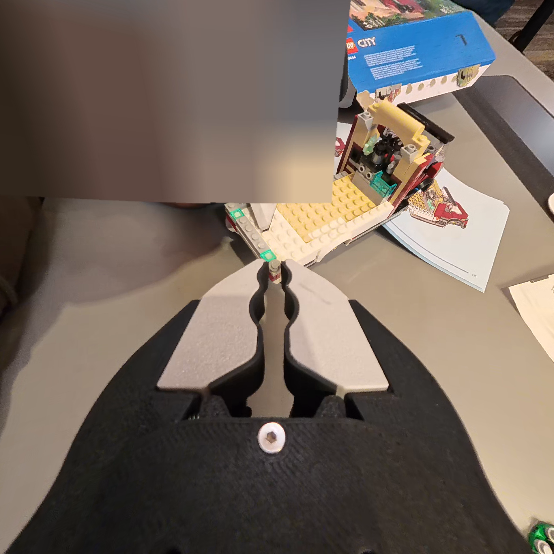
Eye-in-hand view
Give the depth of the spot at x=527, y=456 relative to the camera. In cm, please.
17.0 cm
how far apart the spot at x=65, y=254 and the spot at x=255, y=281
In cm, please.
23.5 cm
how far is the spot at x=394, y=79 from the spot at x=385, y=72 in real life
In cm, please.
1.2 cm
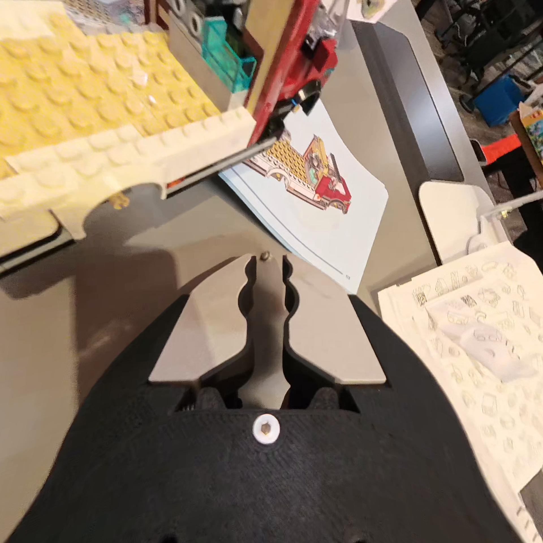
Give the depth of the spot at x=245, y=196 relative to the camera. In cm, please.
14.3 cm
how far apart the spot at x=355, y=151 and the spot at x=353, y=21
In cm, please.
21.8 cm
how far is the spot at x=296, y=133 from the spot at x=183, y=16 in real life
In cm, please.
11.6 cm
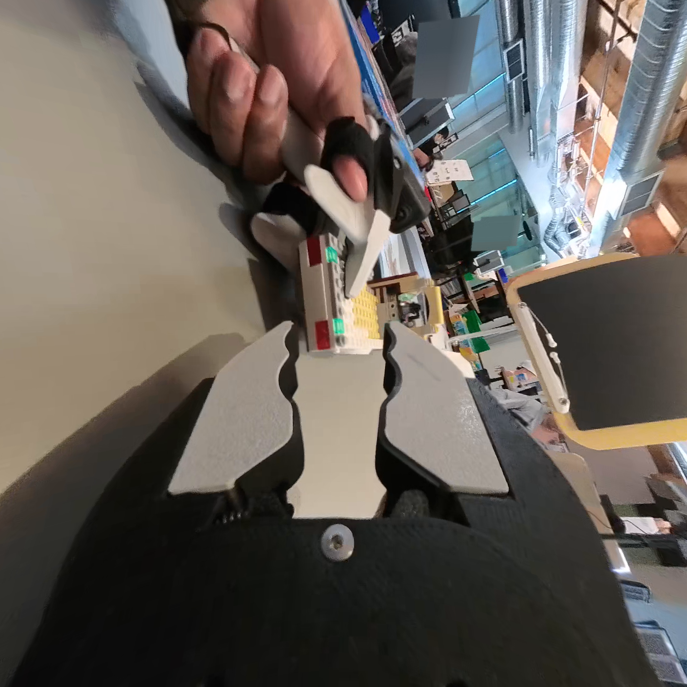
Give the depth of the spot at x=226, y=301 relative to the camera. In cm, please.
16.2 cm
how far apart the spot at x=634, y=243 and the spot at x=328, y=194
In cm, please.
640.6 cm
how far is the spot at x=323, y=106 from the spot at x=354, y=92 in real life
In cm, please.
1.9 cm
